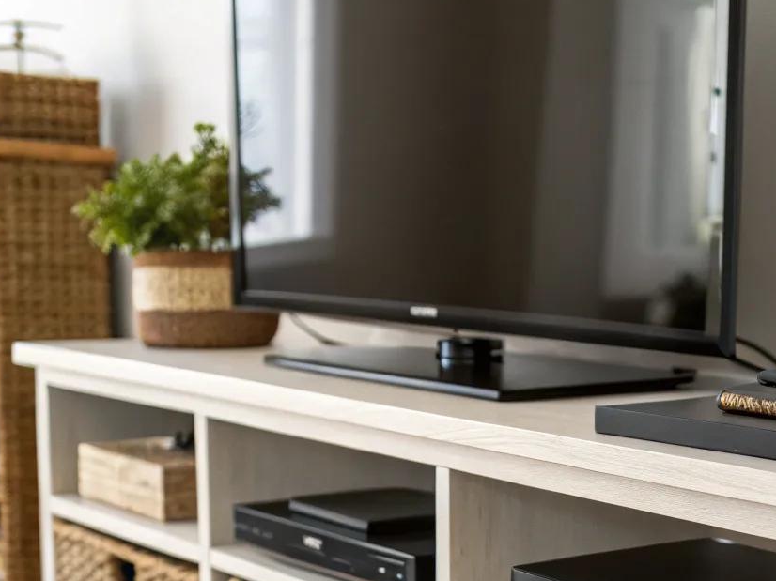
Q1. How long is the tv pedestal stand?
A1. 0.48 m.

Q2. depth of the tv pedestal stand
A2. 2.68 m.

